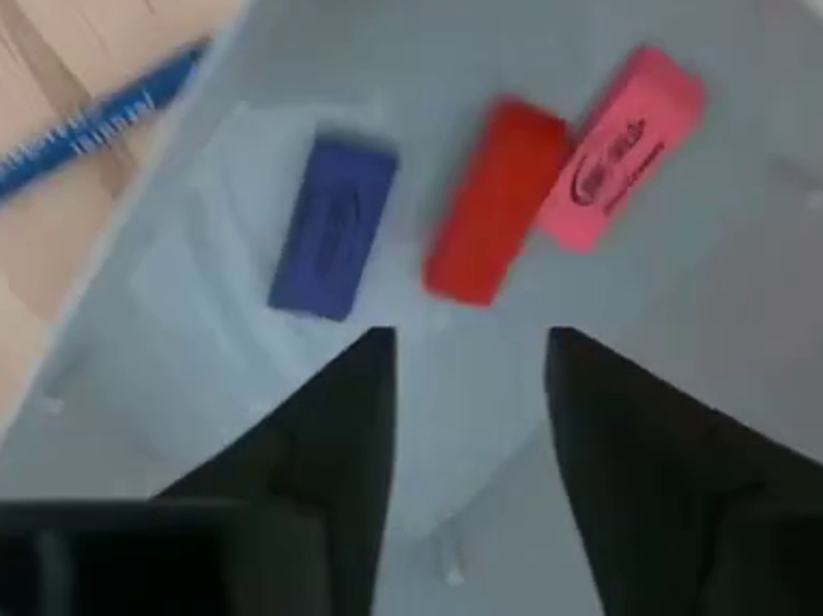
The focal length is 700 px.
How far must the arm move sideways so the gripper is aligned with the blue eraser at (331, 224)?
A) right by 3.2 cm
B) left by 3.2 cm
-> B
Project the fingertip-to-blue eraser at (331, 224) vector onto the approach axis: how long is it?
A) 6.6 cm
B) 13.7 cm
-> A
